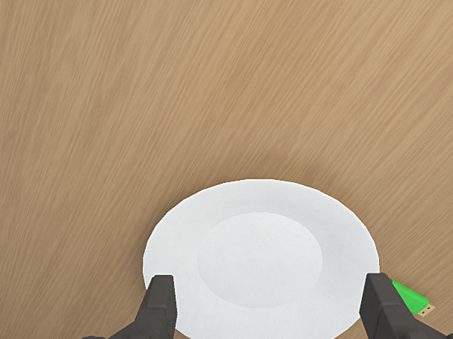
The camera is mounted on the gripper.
**Question:** The plug, relative to the gripper: left side or right side?
**Answer:** right

**Question:** Along the line the hand is pointing, how far ahead of the fingertips does the plate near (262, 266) lie? Use centimeters.
**Answer:** 12.6

**Question:** What forward advance puts the fingertips level with the plug? Use centimeters.
**Answer:** 11.6

**Question:** In this image, is pixel (315, 217) less than 30cm from the tips of the fingers? Write 1 for yes and 0 for no.
**Answer:** 1

**Question:** I need to know which of pixel (161, 148) and pixel (345, 290) is closer to the gripper fingertips.
**Answer:** pixel (161, 148)

